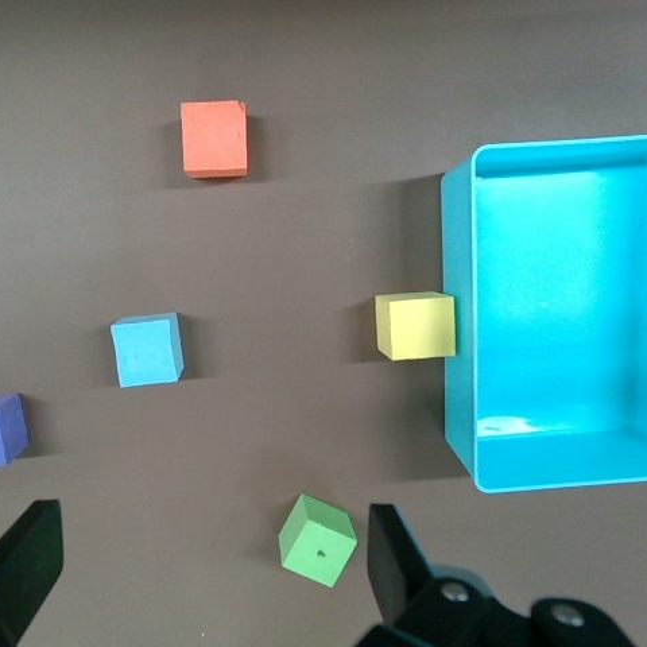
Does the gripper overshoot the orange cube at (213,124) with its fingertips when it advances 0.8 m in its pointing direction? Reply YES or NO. YES
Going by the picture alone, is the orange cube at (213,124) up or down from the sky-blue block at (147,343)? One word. up
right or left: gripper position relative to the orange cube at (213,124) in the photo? right
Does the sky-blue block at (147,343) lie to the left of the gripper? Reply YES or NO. YES
